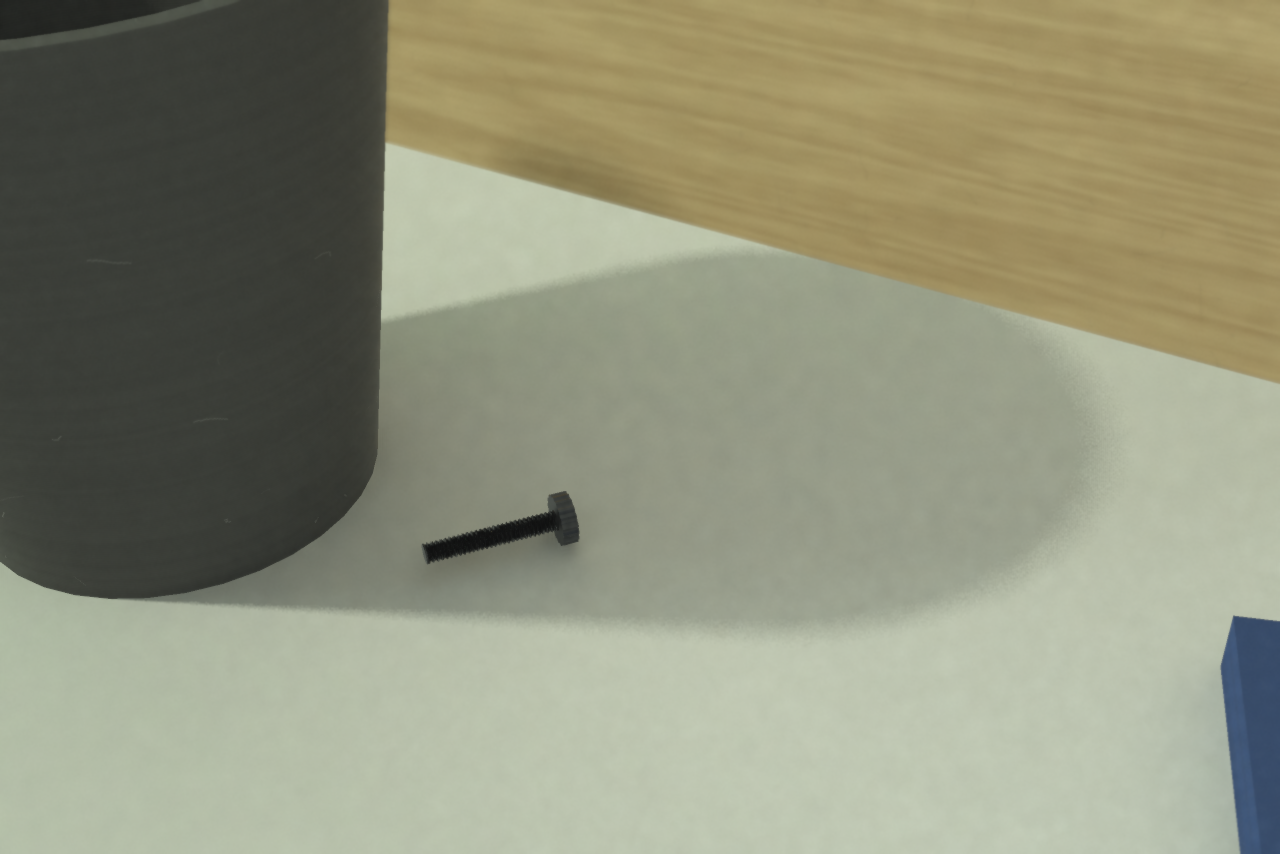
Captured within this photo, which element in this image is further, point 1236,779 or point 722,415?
point 722,415

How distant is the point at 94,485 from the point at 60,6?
2.96 inches

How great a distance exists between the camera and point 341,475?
0.21 metres

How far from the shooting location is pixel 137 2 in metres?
0.22

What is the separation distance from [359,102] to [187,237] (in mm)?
27

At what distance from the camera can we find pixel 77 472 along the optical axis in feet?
0.62

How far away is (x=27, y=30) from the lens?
0.22 meters

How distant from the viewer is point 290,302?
188mm

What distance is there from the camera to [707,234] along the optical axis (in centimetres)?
28.2

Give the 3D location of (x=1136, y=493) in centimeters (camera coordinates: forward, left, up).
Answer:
(21.8, -6.9, -0.9)

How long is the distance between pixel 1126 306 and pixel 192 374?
407 millimetres

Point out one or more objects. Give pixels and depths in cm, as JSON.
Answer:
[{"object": "bolt", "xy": [511, 531], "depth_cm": 20.9}]

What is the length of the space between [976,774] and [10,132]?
12.4 centimetres

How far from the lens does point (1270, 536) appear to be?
20.9 cm

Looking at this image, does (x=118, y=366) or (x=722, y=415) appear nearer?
(x=118, y=366)

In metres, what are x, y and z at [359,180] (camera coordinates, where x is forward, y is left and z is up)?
(0.191, 0.034, 0.030)

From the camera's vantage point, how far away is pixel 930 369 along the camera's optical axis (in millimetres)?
244

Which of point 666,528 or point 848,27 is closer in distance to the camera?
point 666,528
